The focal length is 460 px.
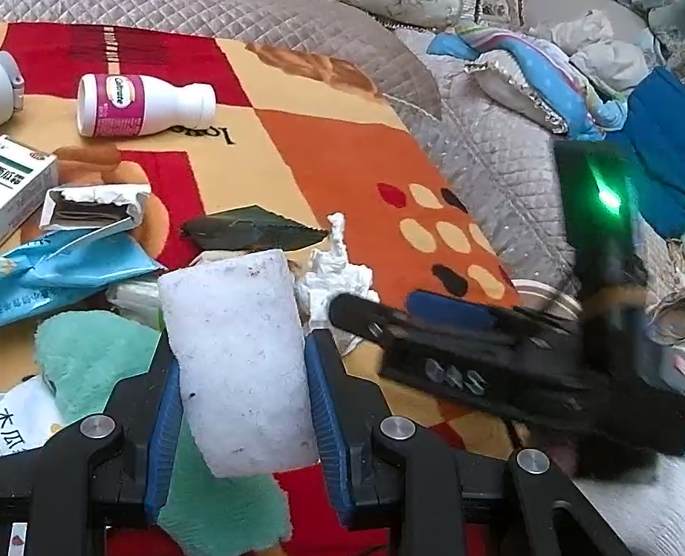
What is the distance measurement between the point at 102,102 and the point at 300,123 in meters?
0.199

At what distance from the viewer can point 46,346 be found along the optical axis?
0.153m

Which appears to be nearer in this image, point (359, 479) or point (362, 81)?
point (359, 479)

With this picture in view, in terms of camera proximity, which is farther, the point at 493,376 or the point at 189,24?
the point at 189,24

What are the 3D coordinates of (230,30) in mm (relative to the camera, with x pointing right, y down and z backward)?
(-239, -572, -923)

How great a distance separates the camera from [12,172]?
21.7 cm

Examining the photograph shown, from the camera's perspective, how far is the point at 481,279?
1.210 feet

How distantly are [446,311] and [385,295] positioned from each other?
0.062 m

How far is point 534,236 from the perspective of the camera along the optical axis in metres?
0.962

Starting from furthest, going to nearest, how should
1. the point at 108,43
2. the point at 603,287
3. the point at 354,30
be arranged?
the point at 354,30, the point at 108,43, the point at 603,287

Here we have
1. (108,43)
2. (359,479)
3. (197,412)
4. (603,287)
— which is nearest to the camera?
(359,479)

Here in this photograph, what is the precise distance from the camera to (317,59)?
1.859ft

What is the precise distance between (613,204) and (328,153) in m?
0.307

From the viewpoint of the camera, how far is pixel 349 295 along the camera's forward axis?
22.3cm

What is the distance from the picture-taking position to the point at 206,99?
335 millimetres

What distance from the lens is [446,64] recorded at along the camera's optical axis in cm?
130.2

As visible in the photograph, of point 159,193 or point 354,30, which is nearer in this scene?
point 159,193

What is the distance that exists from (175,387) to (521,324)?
18.4 cm

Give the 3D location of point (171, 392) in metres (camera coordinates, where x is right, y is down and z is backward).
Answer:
(-0.036, 0.025, -0.091)

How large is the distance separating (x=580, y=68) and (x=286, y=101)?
1159 millimetres

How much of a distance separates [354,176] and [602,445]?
0.315m

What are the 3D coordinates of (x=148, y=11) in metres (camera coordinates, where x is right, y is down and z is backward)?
(-0.416, -0.603, -0.837)

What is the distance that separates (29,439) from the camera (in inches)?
5.93
